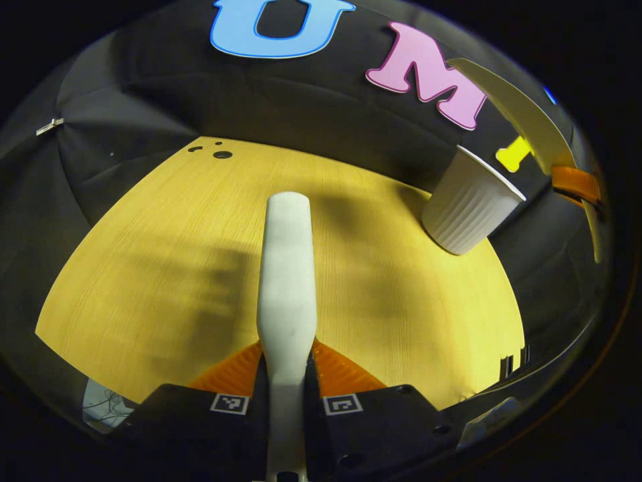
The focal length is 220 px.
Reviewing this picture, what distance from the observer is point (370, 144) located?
0.591 meters

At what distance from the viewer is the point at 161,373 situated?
0.146 m

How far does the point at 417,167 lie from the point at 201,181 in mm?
653

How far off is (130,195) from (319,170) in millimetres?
491

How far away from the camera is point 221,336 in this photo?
0.689 ft

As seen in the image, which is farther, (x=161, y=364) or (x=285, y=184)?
(x=285, y=184)

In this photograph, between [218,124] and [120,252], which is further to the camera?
[218,124]

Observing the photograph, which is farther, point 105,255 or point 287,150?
point 287,150

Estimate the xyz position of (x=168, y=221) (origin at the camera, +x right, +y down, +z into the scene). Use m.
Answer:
(-0.260, -0.040, 0.300)

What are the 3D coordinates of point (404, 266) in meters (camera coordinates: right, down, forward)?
(0.164, 0.055, 0.393)

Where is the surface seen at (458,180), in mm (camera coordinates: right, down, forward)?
(327, -156, 405)

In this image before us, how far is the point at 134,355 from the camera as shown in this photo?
14.4 centimetres

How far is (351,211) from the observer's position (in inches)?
18.43

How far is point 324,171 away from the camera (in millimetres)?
581

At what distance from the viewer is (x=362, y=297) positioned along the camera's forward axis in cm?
31.5

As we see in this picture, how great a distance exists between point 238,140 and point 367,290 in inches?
24.97

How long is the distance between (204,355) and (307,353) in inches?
6.56

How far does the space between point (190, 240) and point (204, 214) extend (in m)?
0.071

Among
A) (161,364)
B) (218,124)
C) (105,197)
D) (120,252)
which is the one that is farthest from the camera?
(218,124)

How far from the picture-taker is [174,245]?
0.899 feet

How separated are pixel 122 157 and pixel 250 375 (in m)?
0.837

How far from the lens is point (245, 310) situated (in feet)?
0.804

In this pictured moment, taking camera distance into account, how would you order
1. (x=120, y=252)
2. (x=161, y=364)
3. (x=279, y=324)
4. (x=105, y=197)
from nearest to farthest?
1. (x=279, y=324)
2. (x=161, y=364)
3. (x=120, y=252)
4. (x=105, y=197)
